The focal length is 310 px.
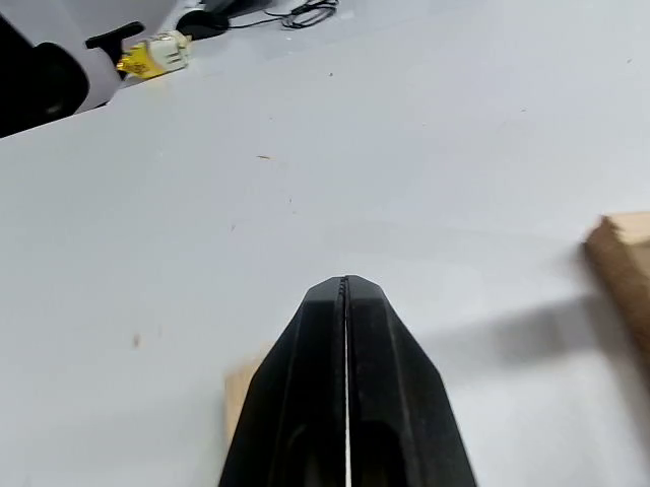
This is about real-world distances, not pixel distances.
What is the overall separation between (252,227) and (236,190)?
5.1cm

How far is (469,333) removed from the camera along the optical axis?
5.63 inches

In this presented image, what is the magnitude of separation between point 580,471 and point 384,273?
11.2cm

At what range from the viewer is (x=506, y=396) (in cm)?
12.4

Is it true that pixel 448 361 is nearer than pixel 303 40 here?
Yes

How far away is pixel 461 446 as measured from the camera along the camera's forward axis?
54mm

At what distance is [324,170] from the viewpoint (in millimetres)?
249

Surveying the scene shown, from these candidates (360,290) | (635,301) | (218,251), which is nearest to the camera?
(360,290)

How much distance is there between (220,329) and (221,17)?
624 millimetres

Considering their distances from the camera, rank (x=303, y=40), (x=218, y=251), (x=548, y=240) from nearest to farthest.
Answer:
(x=548, y=240) < (x=218, y=251) < (x=303, y=40)

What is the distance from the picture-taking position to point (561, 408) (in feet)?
0.389

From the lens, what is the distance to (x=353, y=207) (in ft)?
0.709

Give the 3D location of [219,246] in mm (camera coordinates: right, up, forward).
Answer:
(-81, 13, 214)

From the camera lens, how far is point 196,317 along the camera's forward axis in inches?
7.07

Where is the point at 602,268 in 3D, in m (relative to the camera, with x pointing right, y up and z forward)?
(0.132, -0.002, 0.152)

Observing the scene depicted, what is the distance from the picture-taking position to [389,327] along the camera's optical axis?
0.227 feet

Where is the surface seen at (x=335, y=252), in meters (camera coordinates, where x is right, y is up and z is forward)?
(0.000, 0.008, 0.193)

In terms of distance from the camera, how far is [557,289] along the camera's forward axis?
0.494ft

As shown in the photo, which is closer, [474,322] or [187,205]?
[474,322]

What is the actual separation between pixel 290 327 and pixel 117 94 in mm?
557

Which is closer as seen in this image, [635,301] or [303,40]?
[635,301]

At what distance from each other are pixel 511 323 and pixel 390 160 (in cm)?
15.2

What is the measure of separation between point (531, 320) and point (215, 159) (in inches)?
10.94
